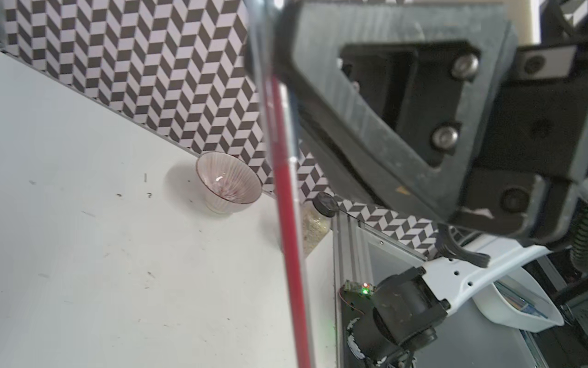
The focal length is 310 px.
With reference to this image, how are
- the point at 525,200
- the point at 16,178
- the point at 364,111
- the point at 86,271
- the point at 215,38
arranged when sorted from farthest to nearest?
the point at 215,38
the point at 16,178
the point at 86,271
the point at 525,200
the point at 364,111

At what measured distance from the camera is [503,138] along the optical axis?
0.115 meters

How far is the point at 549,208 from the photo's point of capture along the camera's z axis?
10.9cm

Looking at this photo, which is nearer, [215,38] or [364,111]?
[364,111]

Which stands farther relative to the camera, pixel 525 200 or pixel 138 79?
pixel 138 79

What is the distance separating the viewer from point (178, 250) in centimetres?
42.4

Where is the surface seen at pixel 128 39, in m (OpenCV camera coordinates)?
(-0.296, -0.239, 0.556)

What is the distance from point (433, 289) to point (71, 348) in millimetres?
415

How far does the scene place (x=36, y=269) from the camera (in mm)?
307

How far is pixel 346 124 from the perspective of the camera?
0.274 ft

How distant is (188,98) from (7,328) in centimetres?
45.7

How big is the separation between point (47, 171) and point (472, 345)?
805 millimetres

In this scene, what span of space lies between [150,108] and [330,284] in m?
0.476

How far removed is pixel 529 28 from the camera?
13.0cm

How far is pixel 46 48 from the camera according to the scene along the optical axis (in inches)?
22.12

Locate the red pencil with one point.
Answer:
(290, 225)

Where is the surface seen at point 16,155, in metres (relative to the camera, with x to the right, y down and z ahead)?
(-0.374, -0.035, 0.389)

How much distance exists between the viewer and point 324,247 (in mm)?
613
